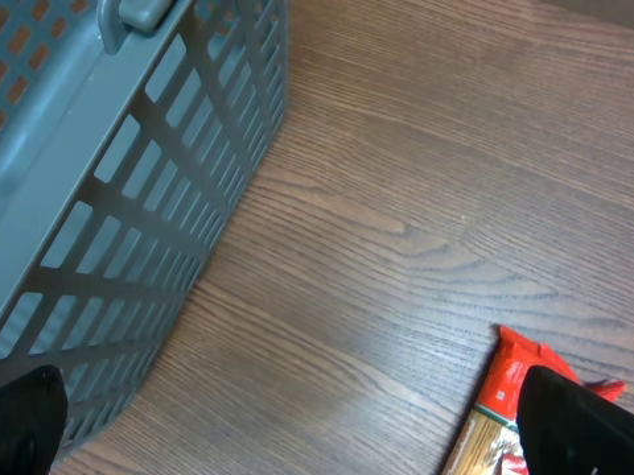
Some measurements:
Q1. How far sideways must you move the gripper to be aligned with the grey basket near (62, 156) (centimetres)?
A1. 6.0 left

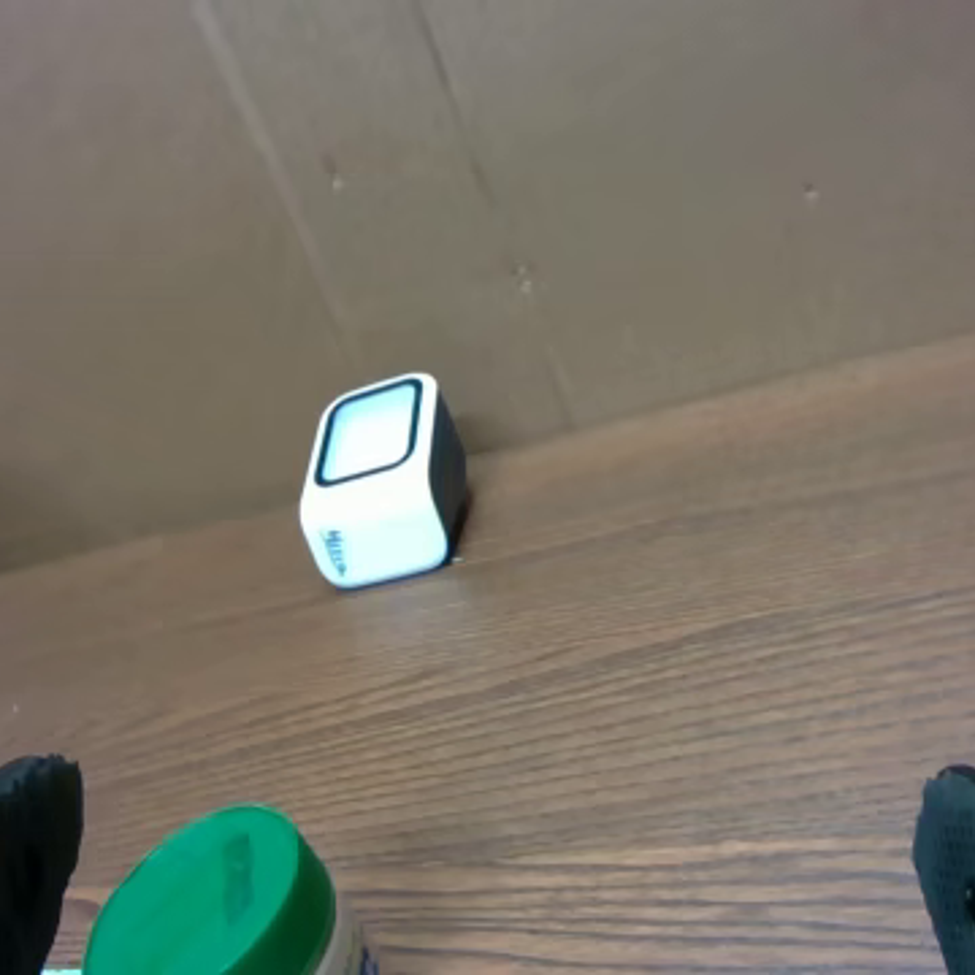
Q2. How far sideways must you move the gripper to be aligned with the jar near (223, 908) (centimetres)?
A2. 7.6 left

